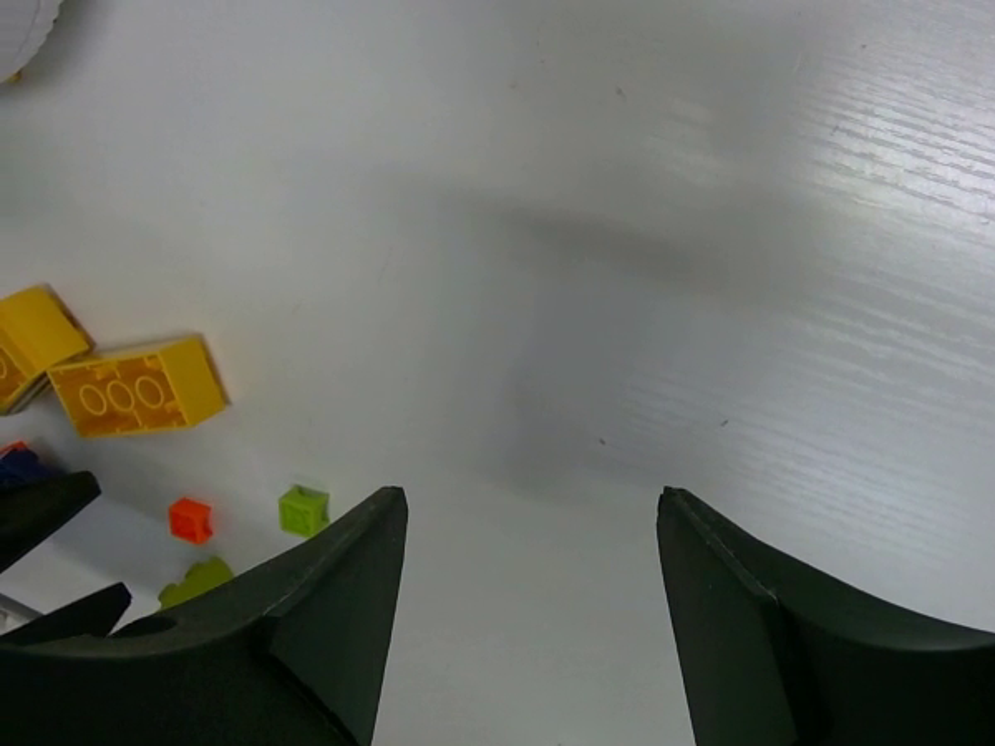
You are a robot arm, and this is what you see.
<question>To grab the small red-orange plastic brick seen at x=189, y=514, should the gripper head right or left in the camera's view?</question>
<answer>left</answer>
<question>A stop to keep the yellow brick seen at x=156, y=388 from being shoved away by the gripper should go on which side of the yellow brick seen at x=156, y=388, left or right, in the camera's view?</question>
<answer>left</answer>
